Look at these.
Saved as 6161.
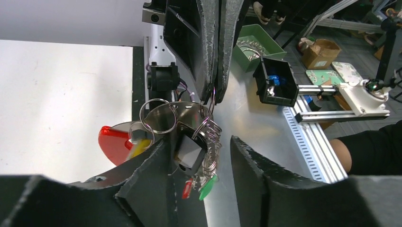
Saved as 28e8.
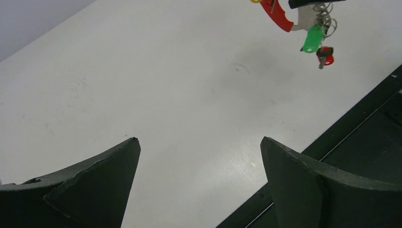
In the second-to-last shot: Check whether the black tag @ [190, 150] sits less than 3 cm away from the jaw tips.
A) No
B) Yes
B) Yes
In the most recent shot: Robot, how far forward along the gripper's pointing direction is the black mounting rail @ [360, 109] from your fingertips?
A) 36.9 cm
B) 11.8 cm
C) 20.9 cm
C) 20.9 cm
